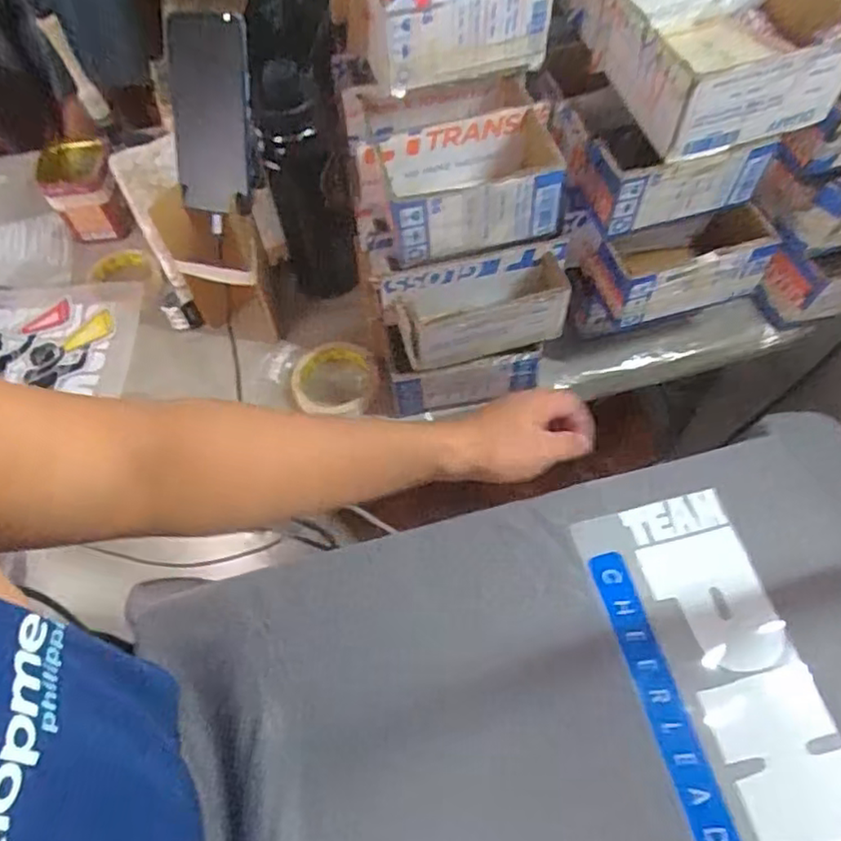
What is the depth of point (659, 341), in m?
0.703
